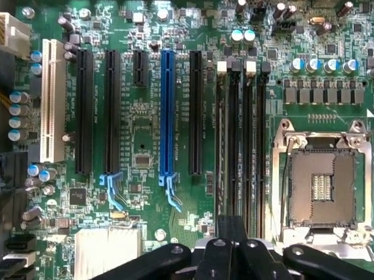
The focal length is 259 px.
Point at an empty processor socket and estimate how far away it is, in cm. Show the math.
Location: (324, 185)
Opposite edges: (322, 150), (322, 227)
Apparent size = 227 - 150 = 77 px
Actual size ≈ 5.8 cm
Depth = focal length * actual size / apparent size = 259 * 5.8 / 77 = 19.5 cm
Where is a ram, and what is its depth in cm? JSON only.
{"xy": [224, 155], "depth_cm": 19.2}
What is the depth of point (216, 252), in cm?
9.2
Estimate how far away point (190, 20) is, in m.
0.196
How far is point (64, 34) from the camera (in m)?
0.192
